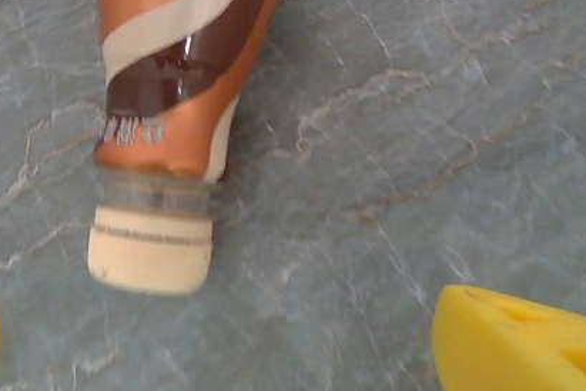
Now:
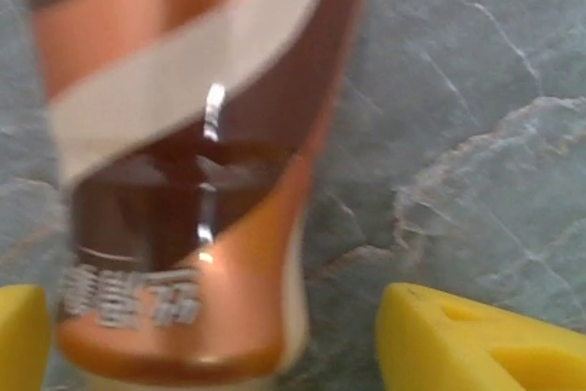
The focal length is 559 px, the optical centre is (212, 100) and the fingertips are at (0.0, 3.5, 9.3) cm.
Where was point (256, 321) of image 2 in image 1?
[194, 151]
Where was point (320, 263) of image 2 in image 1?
[250, 158]
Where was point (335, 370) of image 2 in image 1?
[251, 217]
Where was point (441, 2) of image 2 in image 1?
[342, 11]
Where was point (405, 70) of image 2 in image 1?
[315, 50]
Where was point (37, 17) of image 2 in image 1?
out of view
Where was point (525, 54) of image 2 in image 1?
[385, 45]
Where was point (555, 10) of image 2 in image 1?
[406, 20]
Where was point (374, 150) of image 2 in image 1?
[291, 95]
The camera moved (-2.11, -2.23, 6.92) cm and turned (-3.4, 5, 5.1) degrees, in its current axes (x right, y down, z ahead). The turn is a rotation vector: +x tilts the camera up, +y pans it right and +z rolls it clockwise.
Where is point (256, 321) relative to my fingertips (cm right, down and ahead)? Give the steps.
Match in image 1: (194, 151)
Lens distortion: small
With the camera's turn undone = (194, 151) rotated by (3.4, -5, -5.1) degrees = (148, 122)
Shift in y = 122 - 321 = -199 px
Pixels from centre = 122 - 100 = 22 px
Depth = (focal length * move down - pixels from centre * move ahead) / shift = (559 * (-2.23) - 22 * 6.92) / (-199) = (-1246.57 - 152.24) / (-199) = -1398.81 / (-199) = 7.0 cm
Right of the camera = (x - centre x) * depth / focal length = (256 - 212) * 7.0 / 559 = 0.6 cm
Down from the camera = (y - centre y) * depth / focal length = (321 - 100) * 7.0 / 559 = 2.8 cm
From the fingertips = (right, down, depth) - fingertips = (0.6, 2.8, 7.0) - (0.0, 3.5, 9.3) = (0.6, -0.7, -2.3) cm
Between the fingers? maybe
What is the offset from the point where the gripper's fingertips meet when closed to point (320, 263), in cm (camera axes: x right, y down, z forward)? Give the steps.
Match in image 1: (250, 158)
Lens distortion: small
With the camera's turn undone = (250, 158) rotated by (3.4, -5, -5.1) degrees = (205, 123)
Shift in y = 123 - 263 = -140 px
Pixels from centre = 123 - 100 = 23 px
Depth = (focal length * move down - pixels from centre * move ahead) / shift = (559 * (-2.23) - 23 * 6.92) / (-140) = (-1246.57 - 159.16) / (-140) = -1405.73 / (-140) = 10.0 cm
Right of the camera = (x - centre x) * depth / focal length = (320 - 212) * 10.0 / 559 = 1.9 cm
Down from the camera = (y - centre y) * depth / focal length = (263 - 100) * 10.0 / 559 = 2.9 cm
From the fingertips = (right, down, depth) - fingertips = (1.9, 2.9, 10.0) - (0.0, 3.5, 9.3) = (1.9, -0.6, 0.7) cm
Between the fingers? maybe
